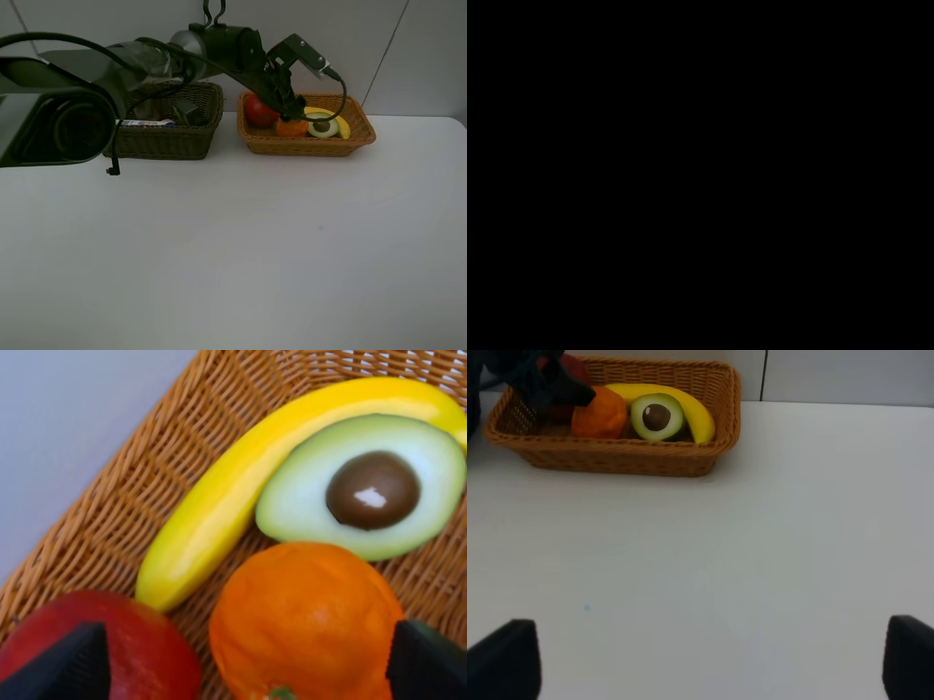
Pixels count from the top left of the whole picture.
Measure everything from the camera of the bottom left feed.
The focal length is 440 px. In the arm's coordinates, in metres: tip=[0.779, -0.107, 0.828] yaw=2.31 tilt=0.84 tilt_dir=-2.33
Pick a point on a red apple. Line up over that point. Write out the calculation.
Red apple: pixel (139, 649)
Spot straight below the gripper: (254, 650)
Error right in the image ≈ -0.039 m
Error up in the image ≈ 0.002 m
Image right, in the arm's axes = (cos(yaw), sin(yaw)) = (cos(2.31), sin(2.31)) = (-0.674, 0.739)
Image up, in the arm's axes = (-sin(yaw), cos(yaw)) = (-0.739, -0.674)
Move = error right × image right + error up × image up = -0.039 × (-0.674, 0.739) + 0.002 × (-0.739, -0.674) = (0.025, -0.030) m
Goal = tip + move = (0.779, -0.107) + (0.025, -0.030) = (0.804, -0.137) m
Distance to move = √(0.025² + (-0.030)²) = 0.039 m
Already lined up (within 0.02 m)? 0.039 ≥ 0.02, so no
